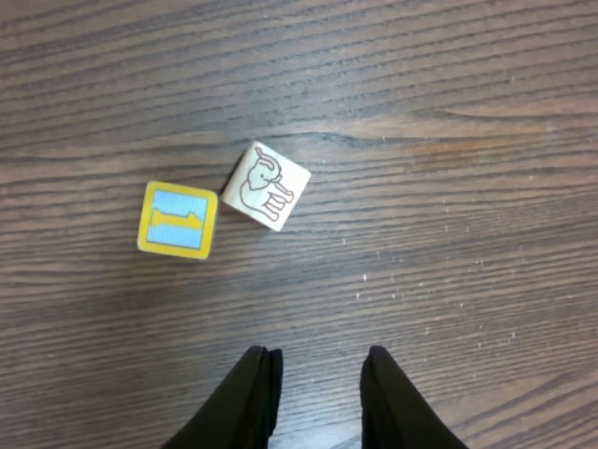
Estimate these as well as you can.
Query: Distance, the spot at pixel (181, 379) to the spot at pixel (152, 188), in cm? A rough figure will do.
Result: My estimate is 10 cm.
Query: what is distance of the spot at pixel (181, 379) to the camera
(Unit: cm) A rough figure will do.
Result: I'd say 21 cm.
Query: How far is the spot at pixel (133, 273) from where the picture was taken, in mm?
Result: Roughly 200 mm.
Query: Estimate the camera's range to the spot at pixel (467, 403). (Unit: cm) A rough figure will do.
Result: The camera is 23 cm from the spot at pixel (467, 403).
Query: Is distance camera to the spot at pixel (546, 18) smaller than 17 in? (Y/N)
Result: Y
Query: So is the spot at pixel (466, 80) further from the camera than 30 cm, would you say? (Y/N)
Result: N
